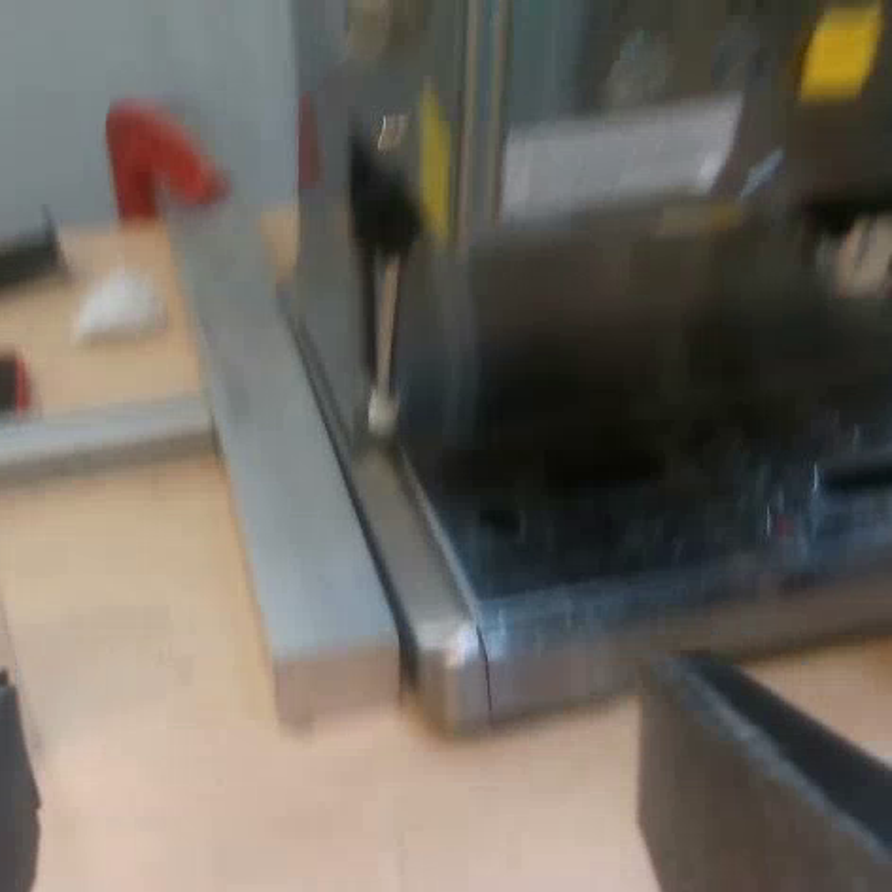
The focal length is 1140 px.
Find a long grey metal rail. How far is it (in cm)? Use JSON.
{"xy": [288, 548], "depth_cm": 48.8}
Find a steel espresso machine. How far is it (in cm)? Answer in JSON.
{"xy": [590, 284], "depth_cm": 51.5}
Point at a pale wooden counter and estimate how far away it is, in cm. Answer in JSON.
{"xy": [155, 756], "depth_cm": 47.0}
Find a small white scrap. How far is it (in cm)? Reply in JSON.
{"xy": [118, 307], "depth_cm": 69.1}
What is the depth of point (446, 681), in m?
0.446
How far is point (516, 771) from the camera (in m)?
0.459
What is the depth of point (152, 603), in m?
0.533
